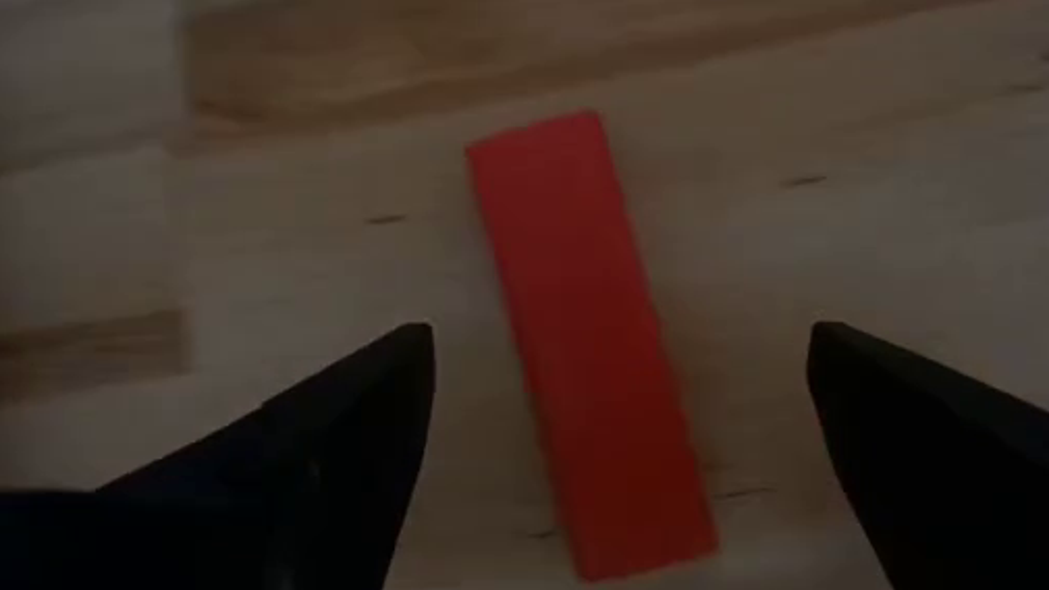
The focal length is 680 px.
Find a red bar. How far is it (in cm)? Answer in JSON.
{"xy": [586, 339], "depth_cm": 12.1}
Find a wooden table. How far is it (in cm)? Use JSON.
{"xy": [977, 129], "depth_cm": 12.6}
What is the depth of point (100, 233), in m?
0.137
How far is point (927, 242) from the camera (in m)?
0.125
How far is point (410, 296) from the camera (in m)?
0.131
